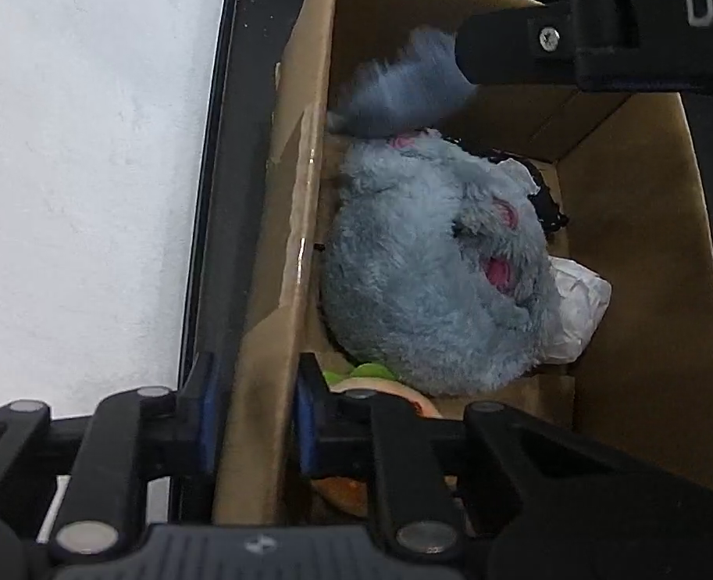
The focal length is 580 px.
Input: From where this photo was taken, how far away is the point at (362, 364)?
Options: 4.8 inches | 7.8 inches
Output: 7.8 inches
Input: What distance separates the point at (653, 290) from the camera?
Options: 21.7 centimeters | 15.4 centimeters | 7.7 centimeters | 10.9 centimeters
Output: 21.7 centimeters
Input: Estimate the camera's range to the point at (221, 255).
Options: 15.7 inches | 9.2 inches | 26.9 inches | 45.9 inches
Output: 9.2 inches
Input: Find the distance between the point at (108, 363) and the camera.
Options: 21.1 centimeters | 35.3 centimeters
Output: 21.1 centimeters
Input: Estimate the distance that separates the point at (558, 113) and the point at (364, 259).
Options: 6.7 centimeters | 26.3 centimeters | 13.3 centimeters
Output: 13.3 centimeters
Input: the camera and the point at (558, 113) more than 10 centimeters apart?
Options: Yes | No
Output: Yes
